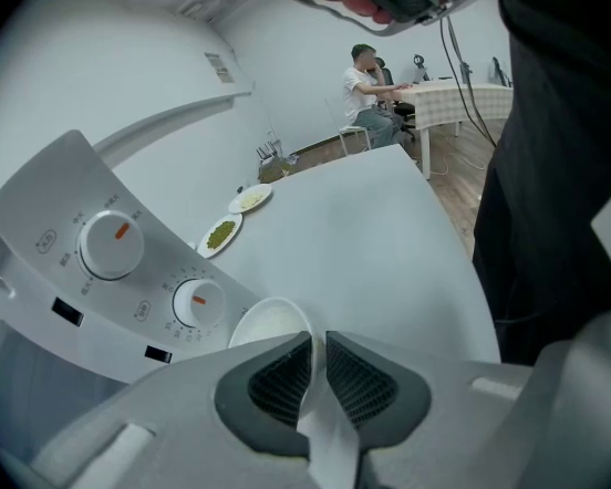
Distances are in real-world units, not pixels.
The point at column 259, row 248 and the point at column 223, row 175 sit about 70.4 inches from each other.
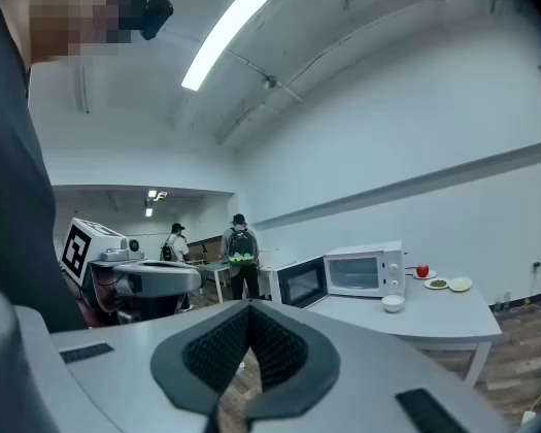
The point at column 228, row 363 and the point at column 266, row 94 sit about 105.9 inches from each other.
